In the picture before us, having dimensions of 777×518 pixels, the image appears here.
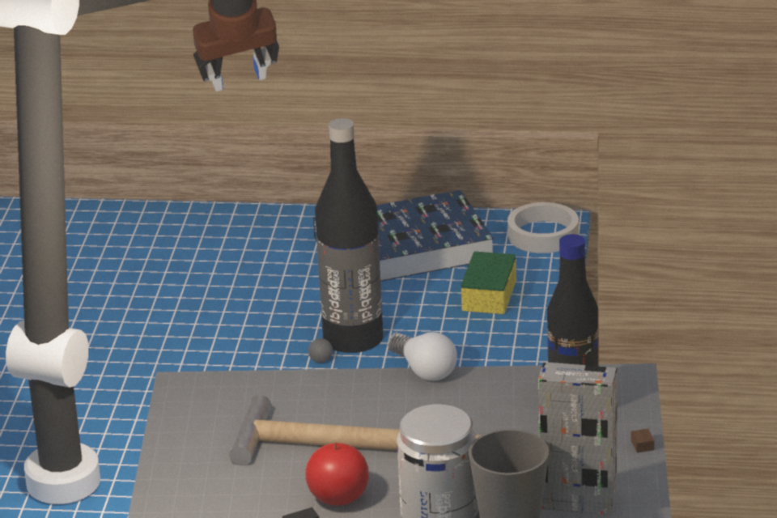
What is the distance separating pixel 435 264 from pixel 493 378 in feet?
0.89

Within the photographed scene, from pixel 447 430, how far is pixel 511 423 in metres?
0.24

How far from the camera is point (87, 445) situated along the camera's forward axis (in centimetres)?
319.1

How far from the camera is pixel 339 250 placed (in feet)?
10.73

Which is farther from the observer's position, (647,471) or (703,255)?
(703,255)

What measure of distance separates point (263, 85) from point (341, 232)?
7.935ft

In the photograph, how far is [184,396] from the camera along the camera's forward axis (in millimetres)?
3273

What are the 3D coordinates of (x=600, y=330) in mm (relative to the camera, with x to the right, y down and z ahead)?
(376, 127, 4756)

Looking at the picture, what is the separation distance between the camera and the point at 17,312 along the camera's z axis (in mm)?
3461

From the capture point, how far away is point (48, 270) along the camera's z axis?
2.97 m

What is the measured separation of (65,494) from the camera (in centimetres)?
307.9

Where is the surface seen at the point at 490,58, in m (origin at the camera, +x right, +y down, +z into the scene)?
(0.215, -0.425, 5.708)

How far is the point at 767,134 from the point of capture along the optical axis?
536.2 centimetres

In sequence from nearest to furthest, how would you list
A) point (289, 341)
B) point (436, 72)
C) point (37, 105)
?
point (37, 105) < point (289, 341) < point (436, 72)

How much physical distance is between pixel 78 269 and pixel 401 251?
43.2 cm

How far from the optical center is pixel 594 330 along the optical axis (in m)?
3.14

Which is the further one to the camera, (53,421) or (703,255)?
(703,255)
